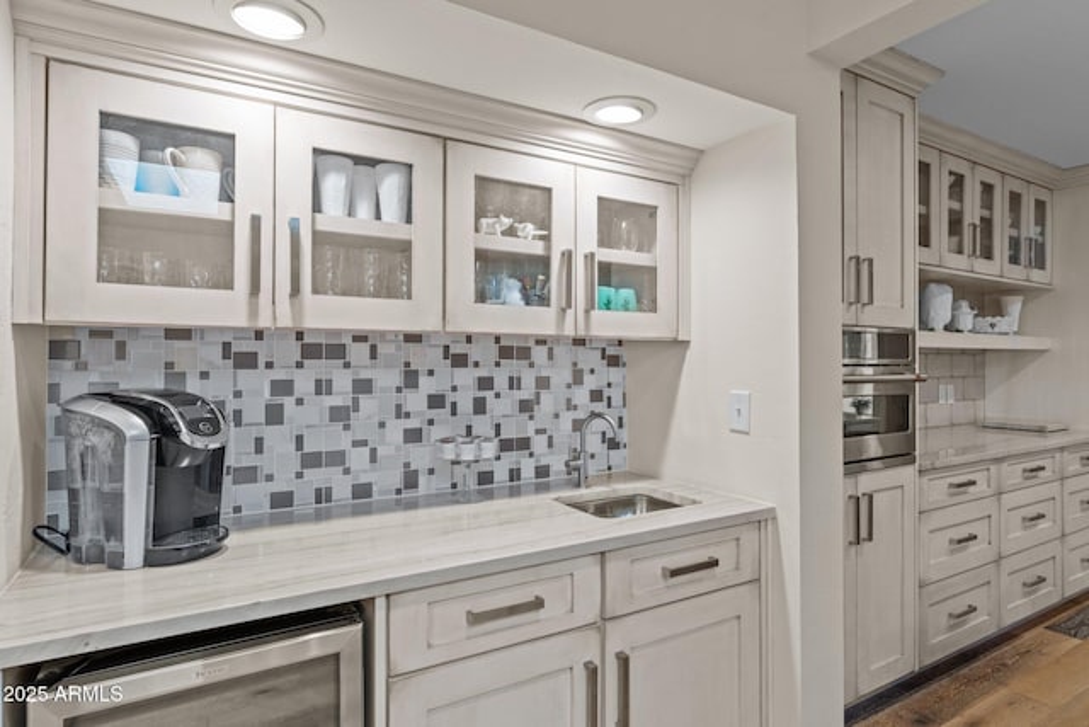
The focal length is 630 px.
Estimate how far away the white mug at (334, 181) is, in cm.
155.4
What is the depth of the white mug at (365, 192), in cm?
160.1
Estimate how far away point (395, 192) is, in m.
1.63
